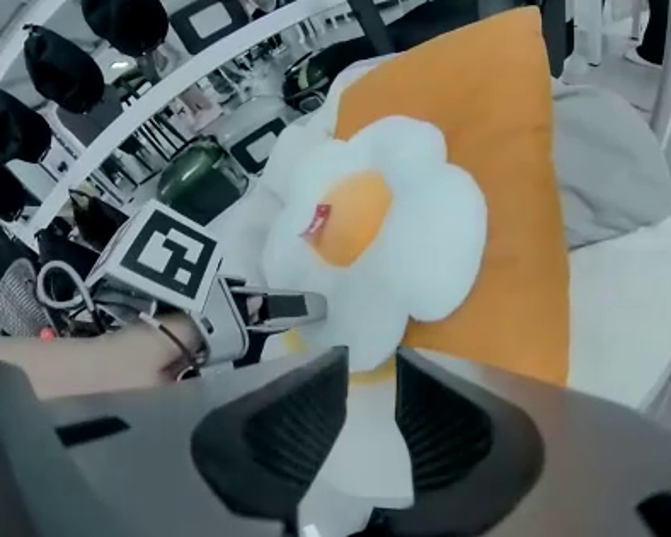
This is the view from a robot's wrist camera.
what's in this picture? a gripper is reaching toward a white flower-shaped cushion with an orange centre, with an orange pillow behind it.
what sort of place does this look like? a busy indoor workspace or lab
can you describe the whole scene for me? a dark gripper in the foreground points at a white flower-shaped cushion that's next to an orange pillow on a pale surface. on the left, someone's arm is next to another gripper device with a black and white square marker on it. behind a curved white rail there's a cluttered room with dark green rounded objects and more markers.
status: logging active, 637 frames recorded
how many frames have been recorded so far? 637 frames
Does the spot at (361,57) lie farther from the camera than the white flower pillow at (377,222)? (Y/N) Y
